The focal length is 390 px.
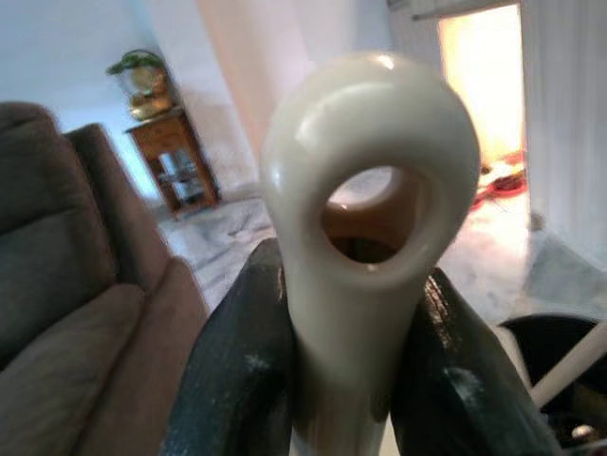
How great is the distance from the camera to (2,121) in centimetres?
74.8

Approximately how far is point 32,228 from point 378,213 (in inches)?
35.51

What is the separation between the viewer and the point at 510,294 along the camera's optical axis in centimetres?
110.4

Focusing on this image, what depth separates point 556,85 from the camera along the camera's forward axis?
958 millimetres

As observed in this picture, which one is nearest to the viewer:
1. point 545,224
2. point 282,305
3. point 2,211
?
point 282,305

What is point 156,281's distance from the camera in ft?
2.83

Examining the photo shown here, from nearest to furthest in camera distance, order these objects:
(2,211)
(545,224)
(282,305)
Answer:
(282,305) → (2,211) → (545,224)

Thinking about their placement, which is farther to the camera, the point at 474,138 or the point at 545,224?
the point at 545,224

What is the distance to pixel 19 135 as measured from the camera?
2.469 feet

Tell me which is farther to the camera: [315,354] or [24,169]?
[24,169]

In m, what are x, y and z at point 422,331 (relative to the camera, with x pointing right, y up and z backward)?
(0.020, -0.018, -0.066)

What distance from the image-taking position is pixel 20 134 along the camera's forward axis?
753mm

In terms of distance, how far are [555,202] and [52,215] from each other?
1.30m

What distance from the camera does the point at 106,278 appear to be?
0.79m

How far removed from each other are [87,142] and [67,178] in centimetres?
9.1

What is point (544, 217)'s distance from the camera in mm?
1216

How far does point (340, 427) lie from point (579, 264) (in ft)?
4.34

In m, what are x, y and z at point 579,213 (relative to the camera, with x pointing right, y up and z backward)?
(0.741, 0.034, -1.027)

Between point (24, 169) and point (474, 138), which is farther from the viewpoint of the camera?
point (24, 169)

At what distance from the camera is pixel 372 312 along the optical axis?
0.06m

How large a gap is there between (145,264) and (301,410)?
86.0 cm

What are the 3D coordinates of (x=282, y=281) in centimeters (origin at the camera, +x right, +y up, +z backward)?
(-0.4, -0.9, -6.5)

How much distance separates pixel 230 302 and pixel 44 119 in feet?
2.96
